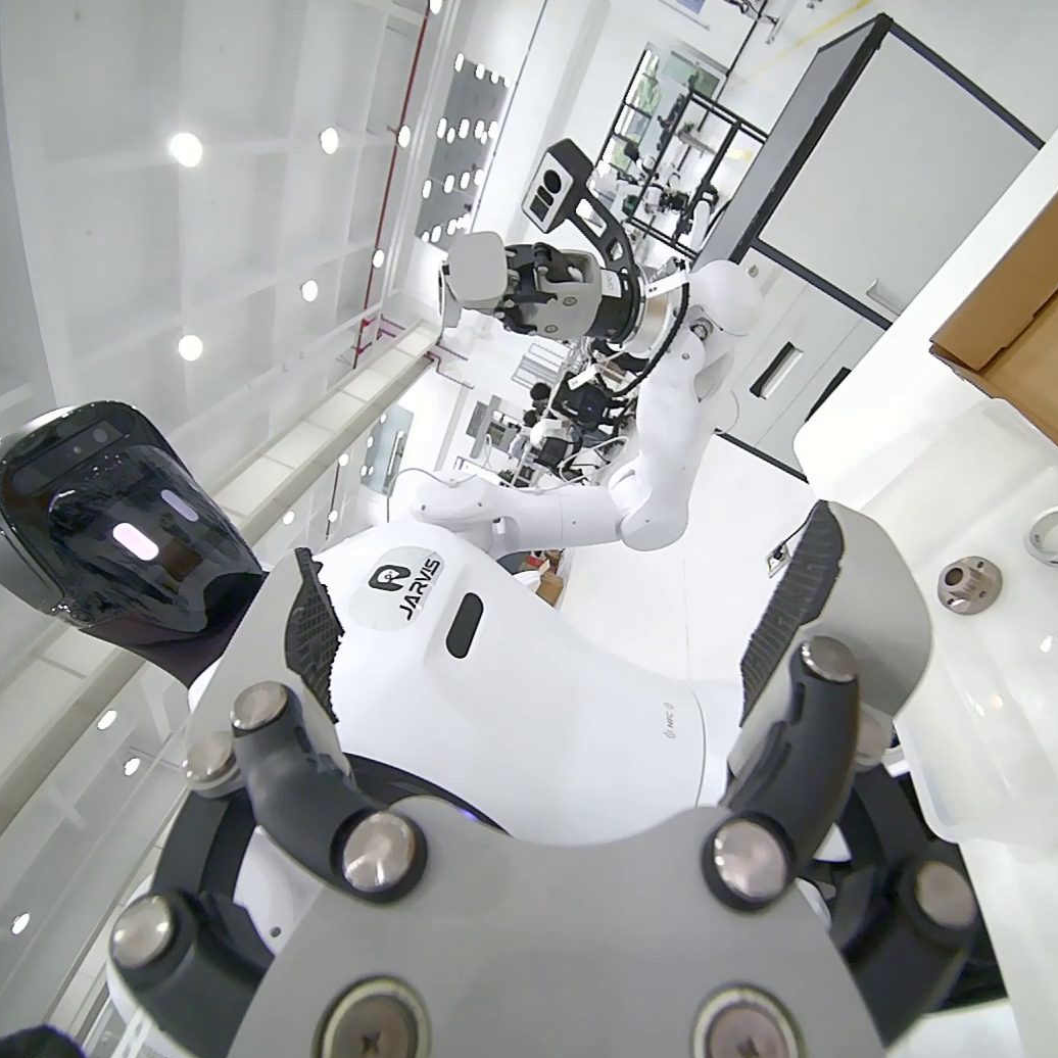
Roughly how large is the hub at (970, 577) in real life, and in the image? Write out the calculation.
True size: about 5.3 cm
Edges: (970, 557), (970, 615)
Apparent size = 615 - 557 = 58 px
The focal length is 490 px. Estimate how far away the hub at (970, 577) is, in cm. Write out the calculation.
Distance from the camera = focal length * true size / apparent size = 490 * 5.3 / 58 = 44.8 cm
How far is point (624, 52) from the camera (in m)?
4.117
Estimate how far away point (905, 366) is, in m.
0.668
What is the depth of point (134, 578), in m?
0.403
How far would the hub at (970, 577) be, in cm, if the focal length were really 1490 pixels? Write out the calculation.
Distance from the camera = focal length * true size / apparent size = 1490 * 5.3 / 58 = 136.2 cm
